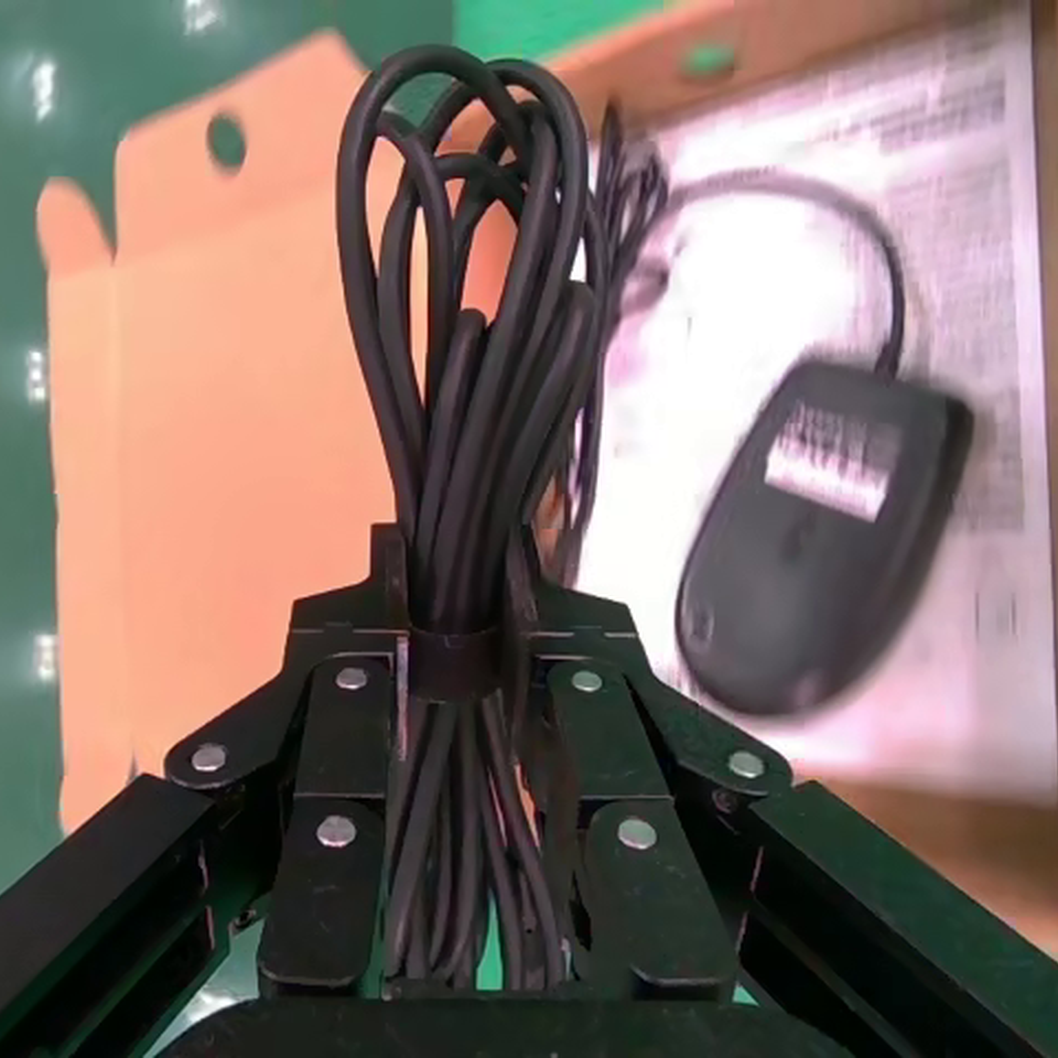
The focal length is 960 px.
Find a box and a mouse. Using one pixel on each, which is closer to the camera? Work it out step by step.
Box: pixel (221, 468), depth ≈ 39.4 cm
Mouse: pixel (810, 556), depth ≈ 26.5 cm
Depths: 26.5 < 39.4
Closer to the camera: mouse
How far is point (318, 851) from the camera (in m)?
0.092
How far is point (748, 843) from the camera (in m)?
0.103
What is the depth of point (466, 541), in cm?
15.3
